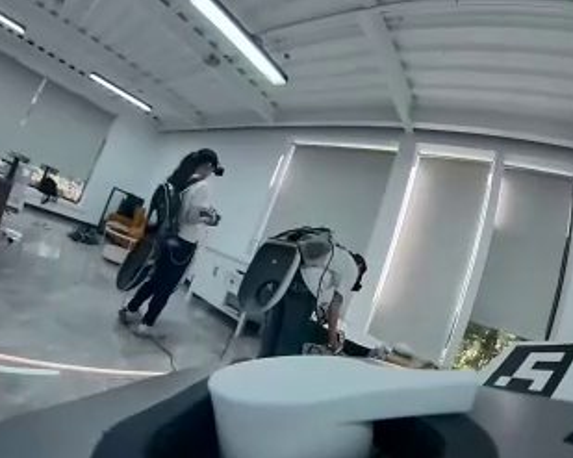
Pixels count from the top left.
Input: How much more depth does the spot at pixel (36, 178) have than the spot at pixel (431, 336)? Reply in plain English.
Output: My estimate is 6.2 ft.
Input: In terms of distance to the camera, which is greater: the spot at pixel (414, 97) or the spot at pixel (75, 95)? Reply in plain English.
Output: The spot at pixel (75, 95) is further.
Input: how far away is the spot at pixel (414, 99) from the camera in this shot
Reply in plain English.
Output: Estimated at 8.5 ft.
